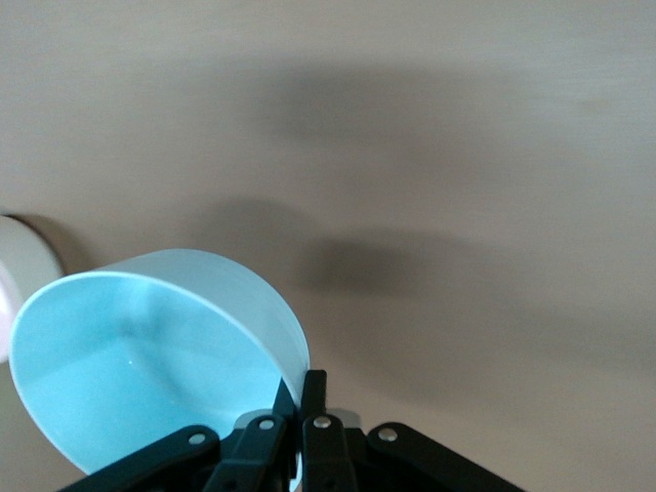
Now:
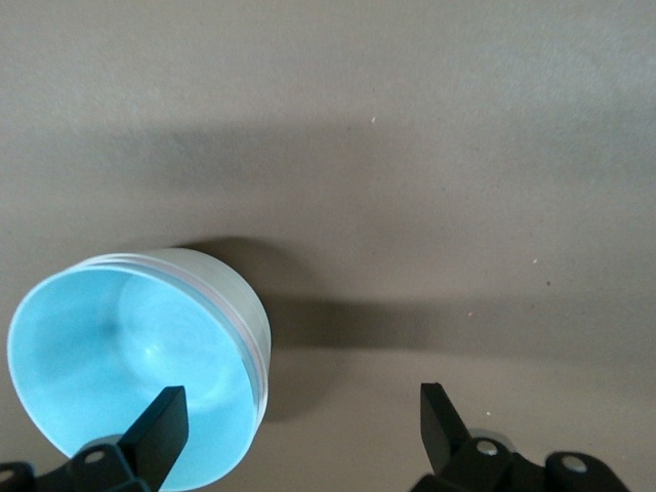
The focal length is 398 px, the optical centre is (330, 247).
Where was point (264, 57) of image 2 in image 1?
[47, 96]
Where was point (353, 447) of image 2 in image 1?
hidden
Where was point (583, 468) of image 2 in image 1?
on the gripper
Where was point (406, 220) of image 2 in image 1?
[132, 218]
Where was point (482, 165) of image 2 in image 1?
[169, 191]
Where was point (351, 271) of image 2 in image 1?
[106, 244]
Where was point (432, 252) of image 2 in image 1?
[148, 241]
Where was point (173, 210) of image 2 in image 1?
[5, 183]
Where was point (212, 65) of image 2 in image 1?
[18, 95]
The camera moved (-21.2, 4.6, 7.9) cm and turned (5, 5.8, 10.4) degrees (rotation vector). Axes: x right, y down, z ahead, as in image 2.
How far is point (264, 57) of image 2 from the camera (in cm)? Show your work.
Same point in image 1: (47, 96)
Lens distortion: small
Without the rotation = (47, 96) rotated by (-5, -5.8, -10.4) degrees = (-32, 183)
Parallax in x = -32 − 264 = -296 px
Pixels from centre = -32 − 330 = -362 px
Depth = (focal length × move right − pixels from centre × move ahead) ÷ parallax = (398 × (-21.2) − (-362) × 7.9) ÷ (-296) = (-8437.6 − (-2859.8)) ÷ (-296) = -5577.8 ÷ (-296) = 18.8 cm
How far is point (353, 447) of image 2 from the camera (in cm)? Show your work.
Same point in image 1: hidden, so can't triangulate
Estimated depth ≈ 24.2 cm
